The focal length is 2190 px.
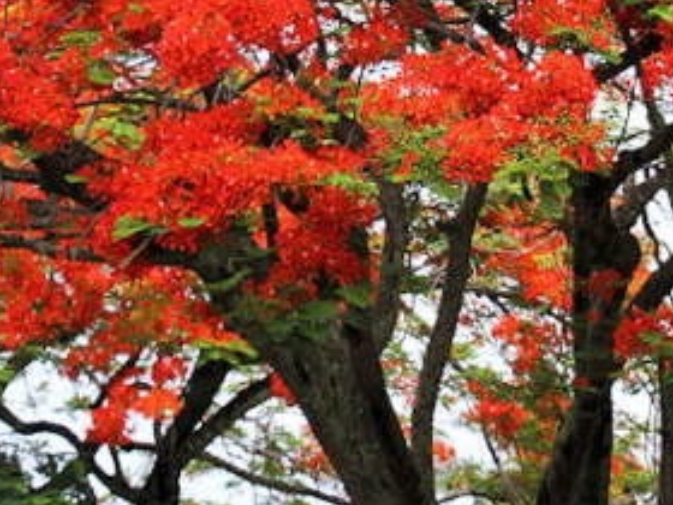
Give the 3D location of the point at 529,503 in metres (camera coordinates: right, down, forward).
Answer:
(1.95, 2.54, 22.02)

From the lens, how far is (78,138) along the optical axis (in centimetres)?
1471

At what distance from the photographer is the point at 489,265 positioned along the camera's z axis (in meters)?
20.4

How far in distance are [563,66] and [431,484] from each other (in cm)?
457

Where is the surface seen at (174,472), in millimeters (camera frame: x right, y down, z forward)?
(-1712, 2337, 23488)

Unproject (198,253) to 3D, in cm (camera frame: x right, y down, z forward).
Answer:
(-84, 1, 1354)

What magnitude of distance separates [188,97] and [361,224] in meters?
1.38

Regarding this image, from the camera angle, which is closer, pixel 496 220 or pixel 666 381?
pixel 666 381

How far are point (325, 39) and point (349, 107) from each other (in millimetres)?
1252

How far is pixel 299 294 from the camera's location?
13.6 metres

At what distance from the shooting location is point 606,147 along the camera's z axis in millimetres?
13742

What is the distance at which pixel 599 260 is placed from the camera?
1566cm

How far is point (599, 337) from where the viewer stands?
15097 mm

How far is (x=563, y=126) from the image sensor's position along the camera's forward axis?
12497 mm

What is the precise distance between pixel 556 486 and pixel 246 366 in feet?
20.4

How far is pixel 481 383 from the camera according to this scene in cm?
2088

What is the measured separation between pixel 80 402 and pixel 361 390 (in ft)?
27.3

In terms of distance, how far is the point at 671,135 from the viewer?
558 inches

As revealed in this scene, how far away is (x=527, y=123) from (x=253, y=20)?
1690mm

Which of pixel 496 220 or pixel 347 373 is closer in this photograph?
pixel 347 373
